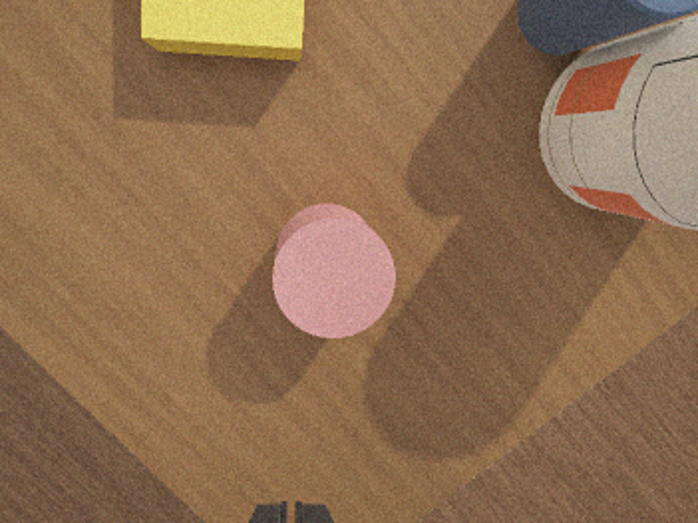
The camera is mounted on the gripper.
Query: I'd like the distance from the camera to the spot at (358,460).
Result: About 27.7 centimeters.
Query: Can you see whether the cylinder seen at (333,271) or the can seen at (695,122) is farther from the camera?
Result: The cylinder.
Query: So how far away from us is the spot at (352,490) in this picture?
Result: About 28.0 centimeters.
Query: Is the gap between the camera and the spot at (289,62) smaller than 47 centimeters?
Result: Yes.
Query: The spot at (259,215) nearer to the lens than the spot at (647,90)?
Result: No.
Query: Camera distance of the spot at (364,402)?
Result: About 27.2 centimeters.
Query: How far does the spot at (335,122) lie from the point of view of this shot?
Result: About 24.8 centimeters.
